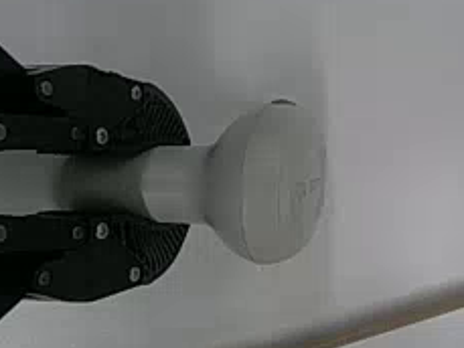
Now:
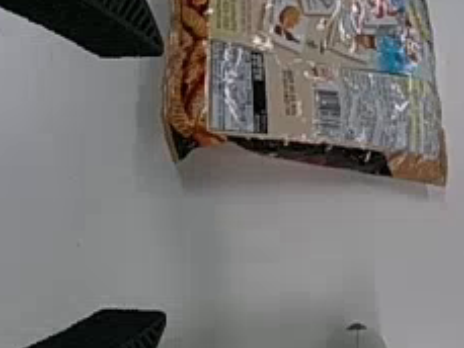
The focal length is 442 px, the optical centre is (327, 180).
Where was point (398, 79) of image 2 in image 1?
out of view
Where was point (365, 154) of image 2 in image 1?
out of view
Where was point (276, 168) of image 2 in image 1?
out of view
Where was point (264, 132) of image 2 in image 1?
out of view
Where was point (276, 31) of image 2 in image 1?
out of view
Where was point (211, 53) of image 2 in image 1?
out of view
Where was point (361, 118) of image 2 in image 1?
out of view
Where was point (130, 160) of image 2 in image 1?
out of view
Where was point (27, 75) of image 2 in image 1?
out of view
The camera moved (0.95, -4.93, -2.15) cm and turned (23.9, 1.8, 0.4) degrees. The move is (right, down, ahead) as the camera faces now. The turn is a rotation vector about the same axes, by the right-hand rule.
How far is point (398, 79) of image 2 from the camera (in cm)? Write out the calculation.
Same point in image 1: out of view, so can't triangulate
Depth ~ 32.8 cm
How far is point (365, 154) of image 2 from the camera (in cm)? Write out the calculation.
Same point in image 1: out of view, so can't triangulate
Depth ~ 31.1 cm
